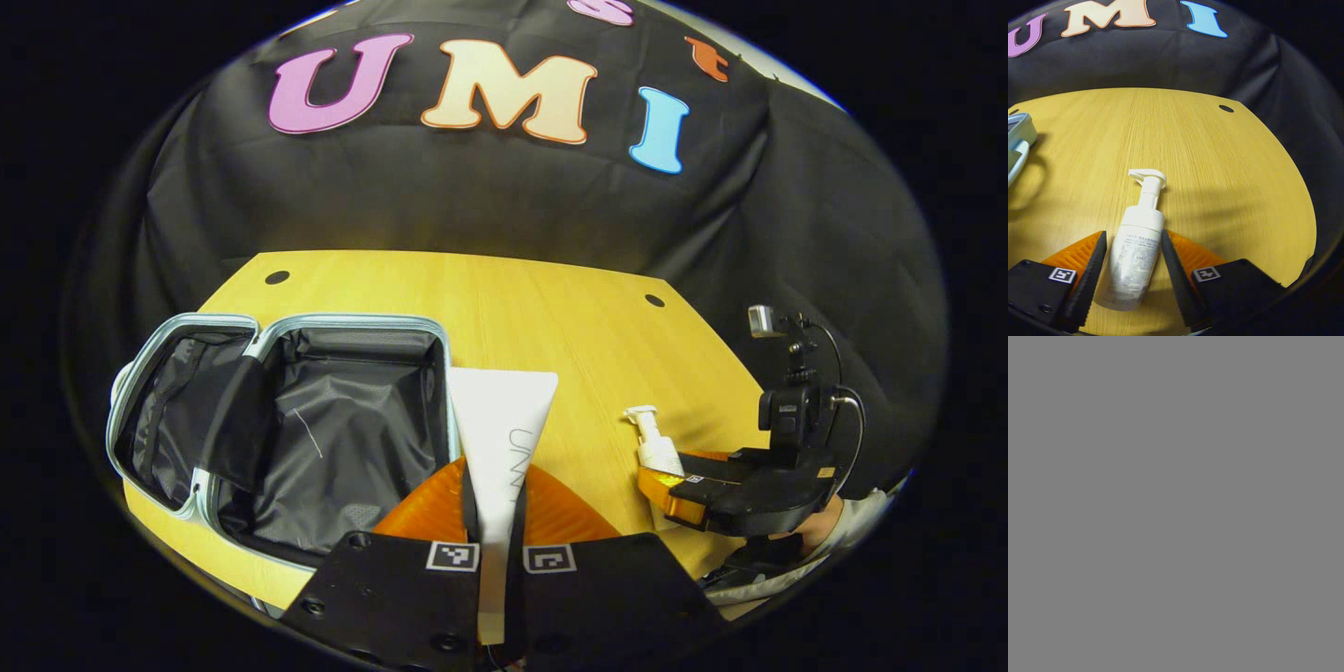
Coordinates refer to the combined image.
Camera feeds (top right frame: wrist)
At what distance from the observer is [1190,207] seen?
0.680ft

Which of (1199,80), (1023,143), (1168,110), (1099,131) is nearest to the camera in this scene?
(1023,143)

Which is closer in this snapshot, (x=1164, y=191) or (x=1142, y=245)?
(x=1142, y=245)

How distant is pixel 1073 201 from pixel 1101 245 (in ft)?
0.336

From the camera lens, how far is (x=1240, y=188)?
25.0 centimetres

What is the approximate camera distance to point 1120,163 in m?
0.234

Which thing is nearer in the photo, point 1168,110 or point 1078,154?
point 1078,154

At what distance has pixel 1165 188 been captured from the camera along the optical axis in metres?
0.220

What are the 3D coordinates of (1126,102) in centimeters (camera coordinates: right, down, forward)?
(-13.9, -22.9, 39.9)

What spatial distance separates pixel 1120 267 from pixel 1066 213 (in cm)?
11.8

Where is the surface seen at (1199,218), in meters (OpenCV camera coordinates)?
(0.036, 0.078, 0.198)

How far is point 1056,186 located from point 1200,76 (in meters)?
0.674

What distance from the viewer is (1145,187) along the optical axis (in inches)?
6.86

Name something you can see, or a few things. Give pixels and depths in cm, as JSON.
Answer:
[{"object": "pump bottle", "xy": [1136, 243], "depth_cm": 11.9}, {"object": "wooden table", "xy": [1218, 177], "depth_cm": 25.6}]

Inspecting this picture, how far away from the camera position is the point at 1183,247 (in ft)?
0.383

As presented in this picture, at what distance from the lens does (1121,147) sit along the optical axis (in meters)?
0.262

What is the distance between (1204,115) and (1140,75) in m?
0.341

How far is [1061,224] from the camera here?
0.454ft
